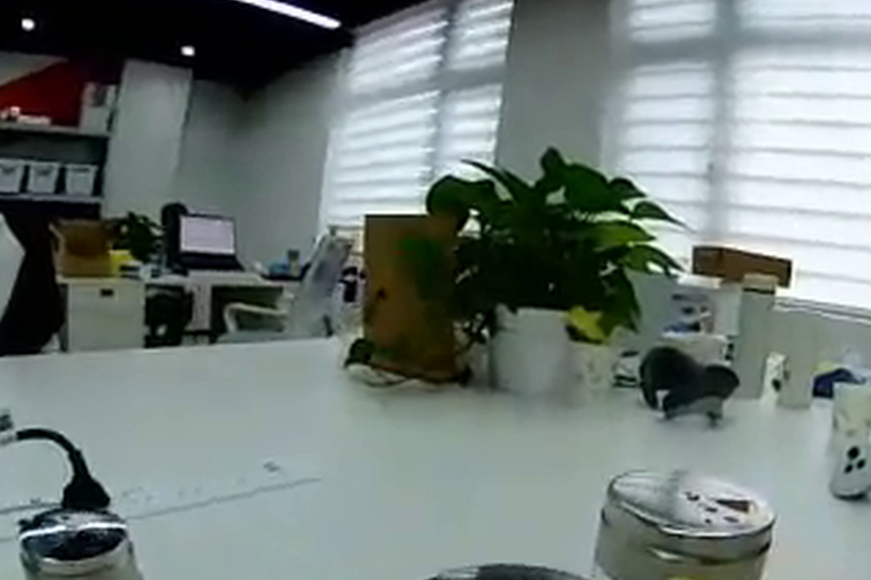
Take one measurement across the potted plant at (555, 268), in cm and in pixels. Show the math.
Real size ≈ 30.1 cm
Edges: (451, 293), (651, 245)
Size in pixels = √((651 - 451)² + (293 - 245)²) = 206 px
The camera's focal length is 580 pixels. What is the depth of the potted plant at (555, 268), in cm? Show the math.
Distance from the camera = focal length × real size / size in pixels = 580 × 30.1 / 206 = 84.7 cm
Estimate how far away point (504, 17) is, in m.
3.004
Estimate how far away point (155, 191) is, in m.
4.088
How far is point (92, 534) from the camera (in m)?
0.147
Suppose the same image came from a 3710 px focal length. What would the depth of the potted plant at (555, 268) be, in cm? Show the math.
Distance from the camera = focal length × real size / size in pixels = 3710 × 30.1 / 206 = 542.1 cm
